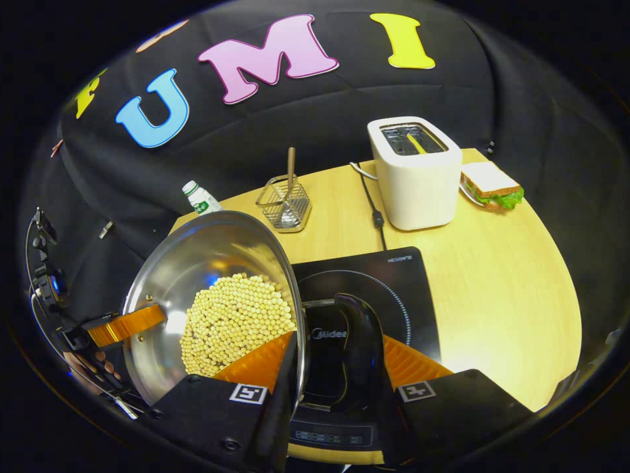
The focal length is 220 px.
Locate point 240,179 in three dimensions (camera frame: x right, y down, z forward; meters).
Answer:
(-0.302, -0.262, 0.780)

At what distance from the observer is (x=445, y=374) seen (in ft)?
0.20

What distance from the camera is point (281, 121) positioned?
594 millimetres

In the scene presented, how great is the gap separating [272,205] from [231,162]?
0.45 metres

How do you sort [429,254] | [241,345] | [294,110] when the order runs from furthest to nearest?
[294,110] → [429,254] → [241,345]

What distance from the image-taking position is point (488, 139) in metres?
0.57

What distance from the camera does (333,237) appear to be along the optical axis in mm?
429

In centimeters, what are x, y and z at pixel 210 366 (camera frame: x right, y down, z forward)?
(-12.7, 16.9, 17.7)

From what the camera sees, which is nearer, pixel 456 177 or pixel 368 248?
pixel 456 177

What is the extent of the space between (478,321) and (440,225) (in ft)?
0.67

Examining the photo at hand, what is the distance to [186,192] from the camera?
1.434ft

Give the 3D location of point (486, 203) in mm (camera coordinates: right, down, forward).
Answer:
(328, -77, 298)

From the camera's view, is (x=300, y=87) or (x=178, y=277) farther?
(x=300, y=87)

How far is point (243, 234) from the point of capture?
206mm

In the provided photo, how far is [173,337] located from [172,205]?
33.54 inches

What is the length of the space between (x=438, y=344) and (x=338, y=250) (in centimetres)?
26.5

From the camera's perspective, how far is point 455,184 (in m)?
0.26

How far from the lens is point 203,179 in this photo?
2.468 feet

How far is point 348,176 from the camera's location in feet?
1.82

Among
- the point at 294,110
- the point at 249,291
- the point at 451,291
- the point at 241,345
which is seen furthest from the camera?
the point at 294,110

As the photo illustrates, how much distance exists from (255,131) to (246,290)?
24.82 inches

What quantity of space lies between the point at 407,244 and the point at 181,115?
0.82 metres

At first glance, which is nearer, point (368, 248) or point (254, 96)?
point (368, 248)
